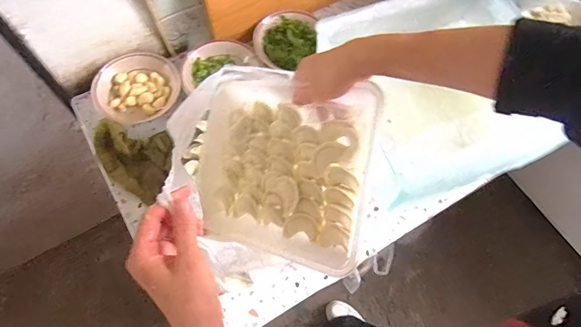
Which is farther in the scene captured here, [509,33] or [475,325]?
[475,325]

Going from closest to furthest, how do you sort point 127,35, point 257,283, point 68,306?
1. point 257,283
2. point 127,35
3. point 68,306

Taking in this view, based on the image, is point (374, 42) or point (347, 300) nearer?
point (374, 42)

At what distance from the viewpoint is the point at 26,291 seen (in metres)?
1.291

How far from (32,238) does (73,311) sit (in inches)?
14.72

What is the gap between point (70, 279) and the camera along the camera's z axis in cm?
136.9

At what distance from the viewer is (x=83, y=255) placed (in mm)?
1420

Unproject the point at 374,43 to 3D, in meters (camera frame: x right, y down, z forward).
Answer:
(0.089, -0.127, 0.412)

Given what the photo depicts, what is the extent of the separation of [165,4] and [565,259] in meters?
1.604

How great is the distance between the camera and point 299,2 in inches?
35.33

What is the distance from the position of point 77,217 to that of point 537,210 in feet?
5.941

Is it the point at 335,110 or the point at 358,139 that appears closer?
the point at 358,139

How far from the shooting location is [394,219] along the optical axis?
752 mm

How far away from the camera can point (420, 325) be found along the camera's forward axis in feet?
4.600

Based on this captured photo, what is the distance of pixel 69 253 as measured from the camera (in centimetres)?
139.6

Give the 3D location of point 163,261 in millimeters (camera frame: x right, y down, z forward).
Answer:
(-113, 87, 347)

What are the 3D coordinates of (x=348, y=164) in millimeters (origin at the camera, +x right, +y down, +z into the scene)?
(71, 1, 475)

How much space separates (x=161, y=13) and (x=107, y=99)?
0.201 metres

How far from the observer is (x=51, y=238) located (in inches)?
59.51

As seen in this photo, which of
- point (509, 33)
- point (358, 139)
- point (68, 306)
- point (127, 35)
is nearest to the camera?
point (509, 33)

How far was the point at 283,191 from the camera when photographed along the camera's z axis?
20.98 inches

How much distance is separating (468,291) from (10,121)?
6.770 ft

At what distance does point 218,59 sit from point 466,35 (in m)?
0.592
